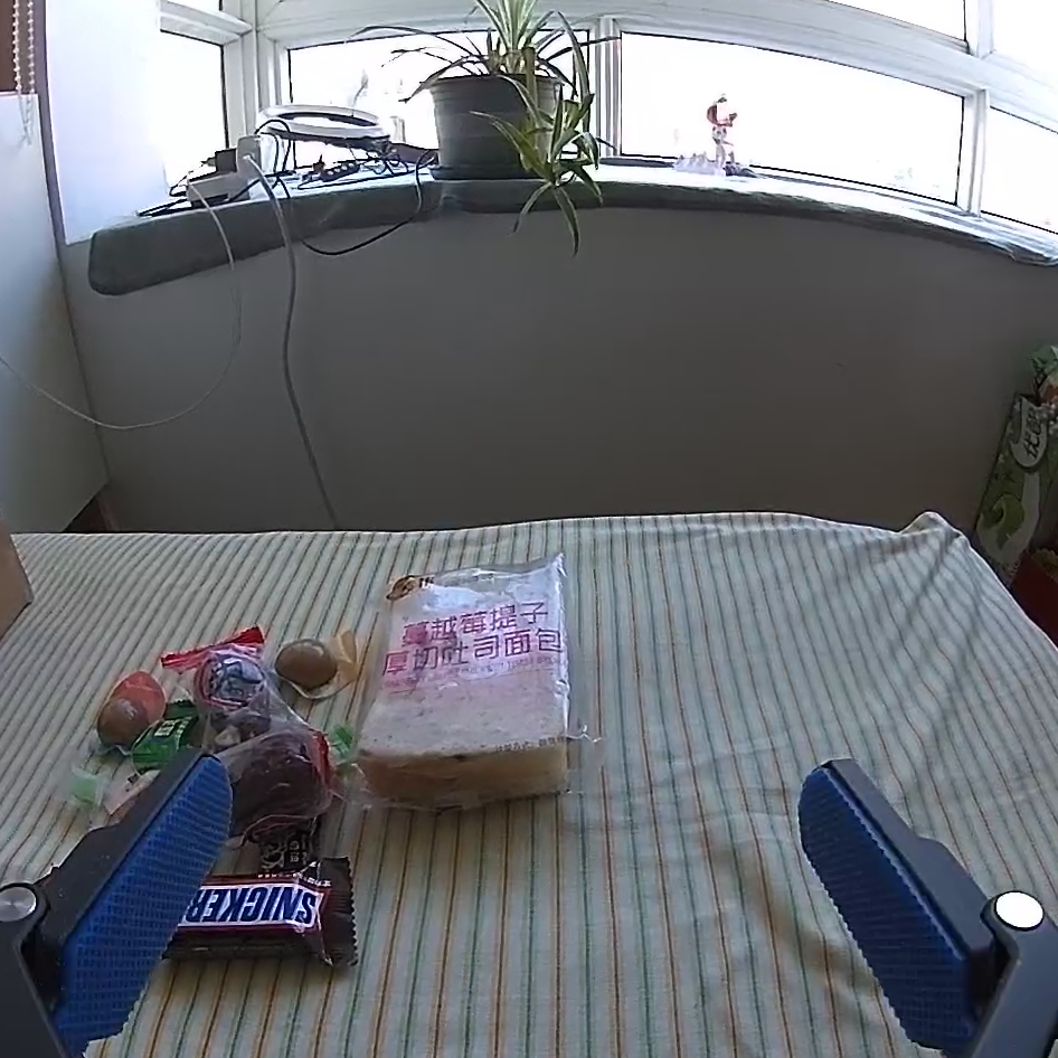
width of the bagged bread seen at (473,687)? Answer in cm. The bagged bread seen at (473,687) is roughly 8.2 centimeters across.
